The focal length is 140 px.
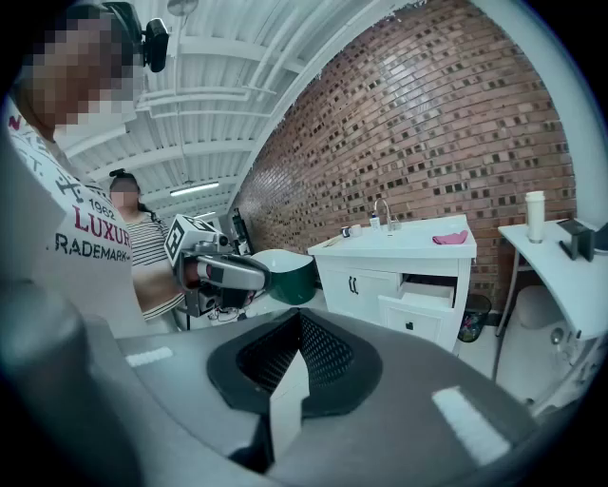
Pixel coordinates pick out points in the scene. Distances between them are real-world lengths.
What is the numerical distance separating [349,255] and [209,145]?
3.319 metres

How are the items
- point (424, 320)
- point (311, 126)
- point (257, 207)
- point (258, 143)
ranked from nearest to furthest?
point (424, 320)
point (311, 126)
point (258, 143)
point (257, 207)

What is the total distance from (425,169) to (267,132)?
2488 mm

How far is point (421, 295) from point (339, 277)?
544mm

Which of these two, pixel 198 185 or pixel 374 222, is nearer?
pixel 374 222

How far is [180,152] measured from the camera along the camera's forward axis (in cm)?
203.3

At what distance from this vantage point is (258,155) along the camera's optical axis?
2.626 m

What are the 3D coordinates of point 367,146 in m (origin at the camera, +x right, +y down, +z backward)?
(0.565, -0.824, -1.091)

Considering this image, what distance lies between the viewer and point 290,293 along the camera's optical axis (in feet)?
5.700

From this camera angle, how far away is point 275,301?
191.1 cm

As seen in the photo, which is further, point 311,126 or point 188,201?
point 188,201

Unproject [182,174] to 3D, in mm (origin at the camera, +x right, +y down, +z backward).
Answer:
(-2985, -1600, -2745)

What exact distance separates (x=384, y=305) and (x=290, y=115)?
246.5cm

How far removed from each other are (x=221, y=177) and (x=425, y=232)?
4540 millimetres

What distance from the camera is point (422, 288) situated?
608 millimetres

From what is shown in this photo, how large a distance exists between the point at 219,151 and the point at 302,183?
6.981ft

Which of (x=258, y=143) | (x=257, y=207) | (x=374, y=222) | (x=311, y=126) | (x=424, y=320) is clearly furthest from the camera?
(x=257, y=207)

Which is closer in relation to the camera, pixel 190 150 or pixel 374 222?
pixel 374 222

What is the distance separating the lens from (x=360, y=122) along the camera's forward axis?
3.454 feet

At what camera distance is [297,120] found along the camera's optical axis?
1.629 m

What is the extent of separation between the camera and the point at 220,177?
11.707 ft

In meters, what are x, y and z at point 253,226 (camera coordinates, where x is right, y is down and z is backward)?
(-1.346, -0.333, -3.691)

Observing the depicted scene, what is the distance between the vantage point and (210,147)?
232.3cm
